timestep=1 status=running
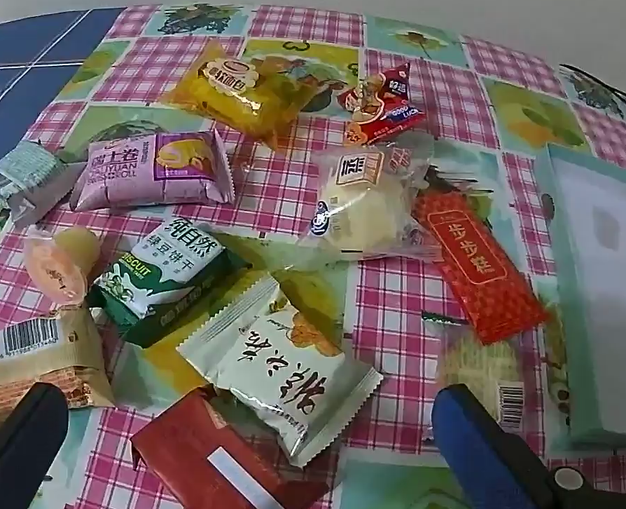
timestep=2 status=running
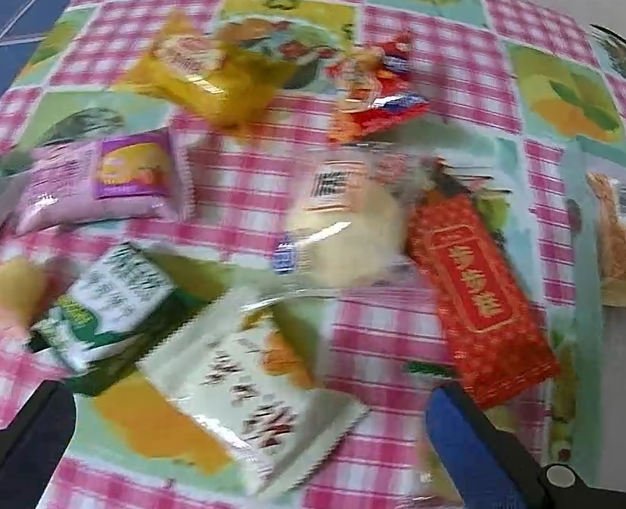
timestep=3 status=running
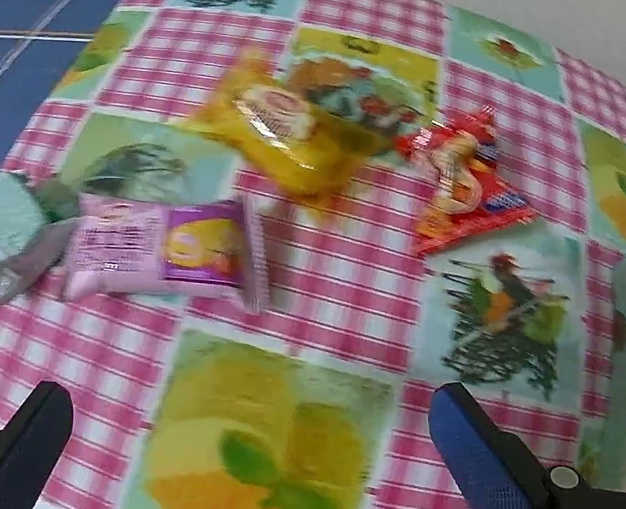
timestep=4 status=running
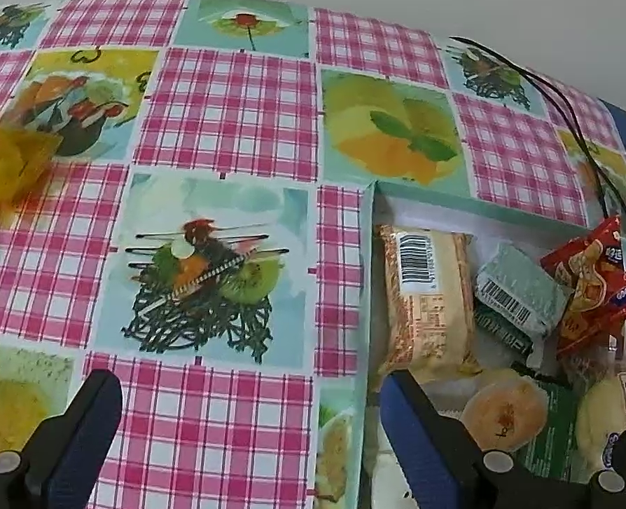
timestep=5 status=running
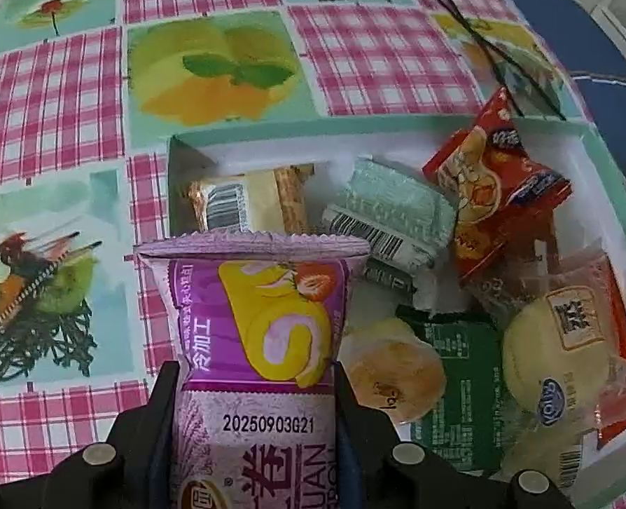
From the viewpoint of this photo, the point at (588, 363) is 15 centimeters away.
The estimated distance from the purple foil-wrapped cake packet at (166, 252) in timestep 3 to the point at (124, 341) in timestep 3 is 6 centimeters.
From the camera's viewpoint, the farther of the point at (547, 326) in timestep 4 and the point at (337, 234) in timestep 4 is the point at (337, 234) in timestep 4.
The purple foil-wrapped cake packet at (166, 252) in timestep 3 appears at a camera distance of 20 centimeters.
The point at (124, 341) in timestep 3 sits 21 centimeters from the camera.
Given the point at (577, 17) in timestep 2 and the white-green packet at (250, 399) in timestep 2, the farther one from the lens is the point at (577, 17) in timestep 2.
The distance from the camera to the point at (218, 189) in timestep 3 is 25 centimeters.
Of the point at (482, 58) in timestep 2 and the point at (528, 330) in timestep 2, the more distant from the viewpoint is the point at (482, 58) in timestep 2.
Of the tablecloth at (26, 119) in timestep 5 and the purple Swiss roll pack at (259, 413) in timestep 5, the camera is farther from the tablecloth.
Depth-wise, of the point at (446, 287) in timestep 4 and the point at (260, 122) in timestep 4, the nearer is the point at (446, 287) in timestep 4.
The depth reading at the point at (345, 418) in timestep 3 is 21 centimeters.
